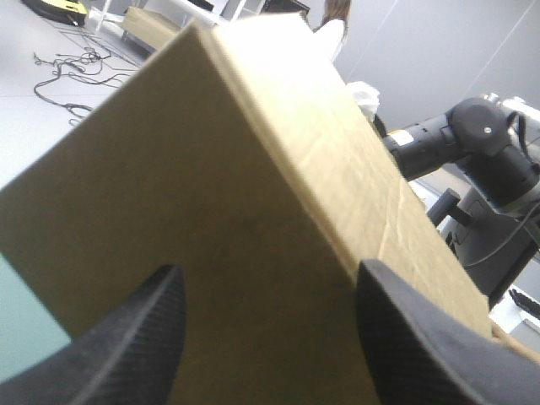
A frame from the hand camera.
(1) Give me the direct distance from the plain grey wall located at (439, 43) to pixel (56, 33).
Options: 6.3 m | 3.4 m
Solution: 3.4 m
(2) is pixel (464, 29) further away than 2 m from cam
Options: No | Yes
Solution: Yes
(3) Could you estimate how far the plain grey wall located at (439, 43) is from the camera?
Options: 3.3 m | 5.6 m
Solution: 3.3 m
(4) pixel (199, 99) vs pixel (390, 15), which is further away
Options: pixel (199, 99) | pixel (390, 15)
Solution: pixel (390, 15)
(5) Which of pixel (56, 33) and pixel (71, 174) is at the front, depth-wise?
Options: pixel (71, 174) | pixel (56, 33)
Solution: pixel (71, 174)
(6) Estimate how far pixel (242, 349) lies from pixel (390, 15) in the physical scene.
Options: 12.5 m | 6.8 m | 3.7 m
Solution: 3.7 m
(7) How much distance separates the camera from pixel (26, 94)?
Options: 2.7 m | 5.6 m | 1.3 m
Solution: 2.7 m
